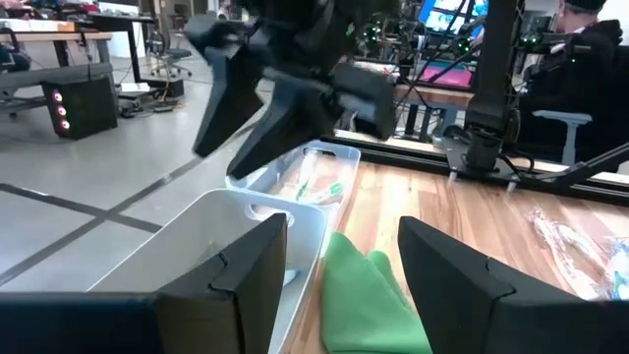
TCP approach offset of the white bin near (198,236) (mm)	203
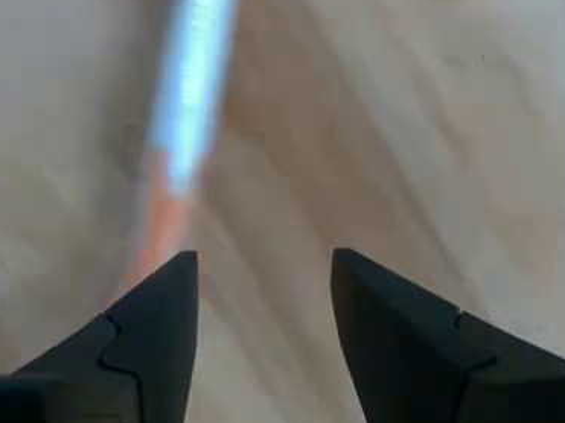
TCP approach offset of the orange-accent toothbrush near (185,107) (mm)	27
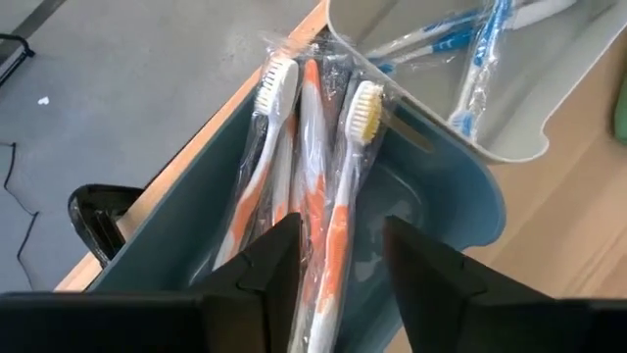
TCP approach offset of the grey-blue bin near (446,221) (mm)	81
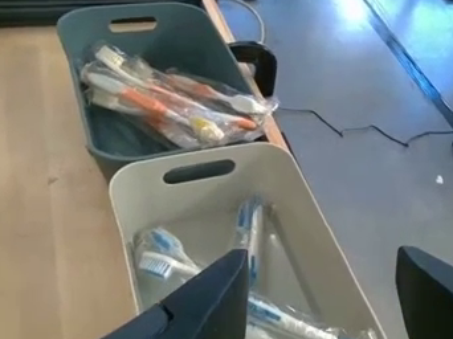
TCP approach offset of the grey bin near (129,44) (mm)	372
